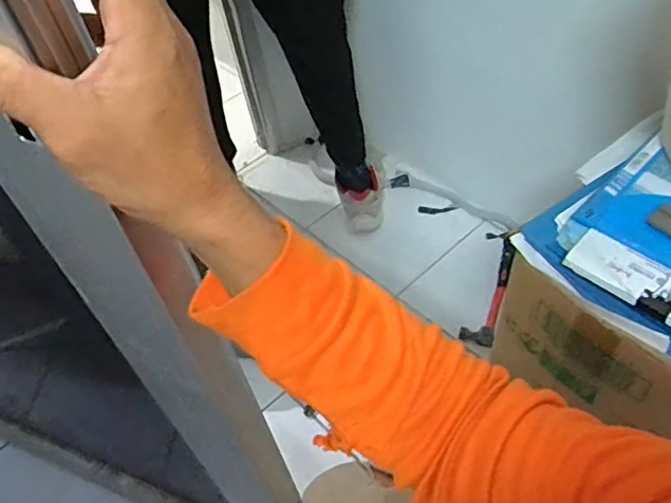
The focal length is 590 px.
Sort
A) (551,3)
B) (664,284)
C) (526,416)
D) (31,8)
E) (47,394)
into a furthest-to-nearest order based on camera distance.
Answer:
(47,394) → (551,3) → (664,284) → (526,416) → (31,8)

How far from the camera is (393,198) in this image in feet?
4.624

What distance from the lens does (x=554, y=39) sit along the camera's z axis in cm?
99.5

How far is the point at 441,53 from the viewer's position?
1.251 m

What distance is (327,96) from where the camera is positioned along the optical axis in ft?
3.987

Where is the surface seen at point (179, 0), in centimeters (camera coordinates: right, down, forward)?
(-29.2, -47.1, 113.1)

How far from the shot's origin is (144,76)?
25.9 centimetres

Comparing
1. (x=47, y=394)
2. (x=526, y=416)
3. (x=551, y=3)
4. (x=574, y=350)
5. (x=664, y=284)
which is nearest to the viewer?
(x=526, y=416)

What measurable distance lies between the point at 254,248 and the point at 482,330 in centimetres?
88.3

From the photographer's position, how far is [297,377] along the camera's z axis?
13.98 inches

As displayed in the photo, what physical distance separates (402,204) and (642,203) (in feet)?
2.627

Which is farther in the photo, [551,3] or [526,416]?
[551,3]

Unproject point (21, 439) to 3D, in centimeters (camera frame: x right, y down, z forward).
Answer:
(-54.3, 32.6, 106.6)

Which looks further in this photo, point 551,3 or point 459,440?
point 551,3

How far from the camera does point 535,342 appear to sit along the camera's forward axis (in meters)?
0.702

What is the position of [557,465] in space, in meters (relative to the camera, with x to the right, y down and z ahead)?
(0.120, 0.116, 0.312)

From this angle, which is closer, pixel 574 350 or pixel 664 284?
pixel 664 284

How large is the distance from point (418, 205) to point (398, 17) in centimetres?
42.3

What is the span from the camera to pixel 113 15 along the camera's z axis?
0.838 feet

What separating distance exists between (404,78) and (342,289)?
112.6 cm

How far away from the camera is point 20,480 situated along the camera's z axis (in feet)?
3.505

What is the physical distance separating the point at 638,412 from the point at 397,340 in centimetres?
39.5

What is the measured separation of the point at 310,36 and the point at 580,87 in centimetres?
51.7
